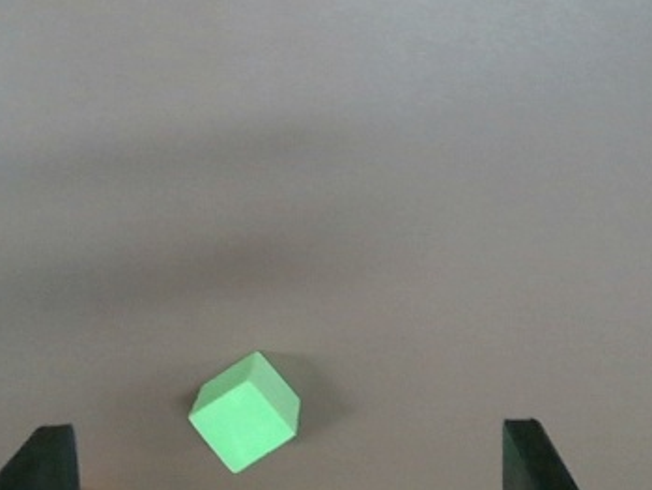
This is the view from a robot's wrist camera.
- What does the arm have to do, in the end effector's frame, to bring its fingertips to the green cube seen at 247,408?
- left 58 mm; down 171 mm; forward 377 mm
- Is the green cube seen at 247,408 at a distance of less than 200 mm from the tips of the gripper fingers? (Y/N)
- N
